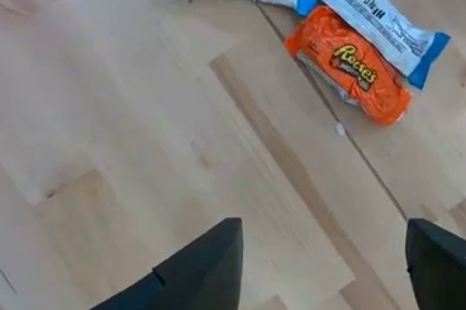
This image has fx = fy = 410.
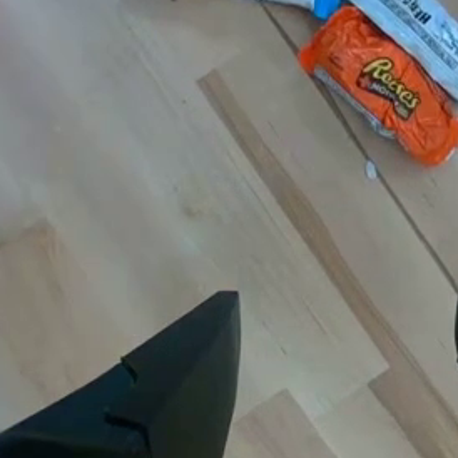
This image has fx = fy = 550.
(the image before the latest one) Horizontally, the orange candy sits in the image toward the right.
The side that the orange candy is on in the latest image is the right.
